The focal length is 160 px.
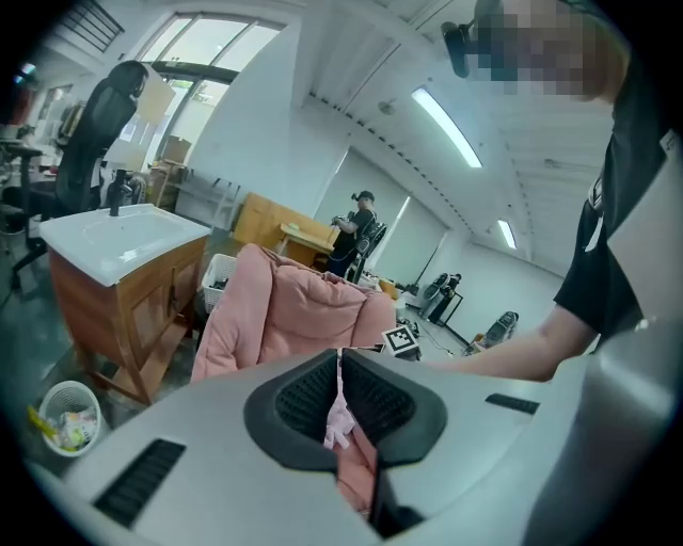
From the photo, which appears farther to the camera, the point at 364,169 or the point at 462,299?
the point at 462,299

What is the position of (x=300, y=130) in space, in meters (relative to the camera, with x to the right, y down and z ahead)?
(-0.682, -2.379, 2.170)

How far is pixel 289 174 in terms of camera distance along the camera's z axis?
7.971ft

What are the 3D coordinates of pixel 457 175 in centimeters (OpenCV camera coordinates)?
(214.3, -177.0, 233.4)

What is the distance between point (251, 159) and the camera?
6.950ft

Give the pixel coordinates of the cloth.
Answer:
(339, 426)

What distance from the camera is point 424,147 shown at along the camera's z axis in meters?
2.150

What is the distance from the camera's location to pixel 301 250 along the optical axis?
2.653 metres

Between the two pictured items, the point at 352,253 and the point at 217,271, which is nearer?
the point at 217,271

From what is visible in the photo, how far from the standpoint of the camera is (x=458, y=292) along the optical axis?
158.25 inches

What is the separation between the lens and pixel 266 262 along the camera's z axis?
0.502 meters

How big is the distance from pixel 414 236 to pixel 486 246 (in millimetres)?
2257

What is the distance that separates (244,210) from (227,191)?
17.05 inches

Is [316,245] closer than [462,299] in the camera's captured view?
Yes

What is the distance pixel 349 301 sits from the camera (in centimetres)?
62.8

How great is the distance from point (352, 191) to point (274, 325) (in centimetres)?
311.4

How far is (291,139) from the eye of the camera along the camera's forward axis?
219.3cm

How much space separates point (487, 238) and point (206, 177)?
6.549m
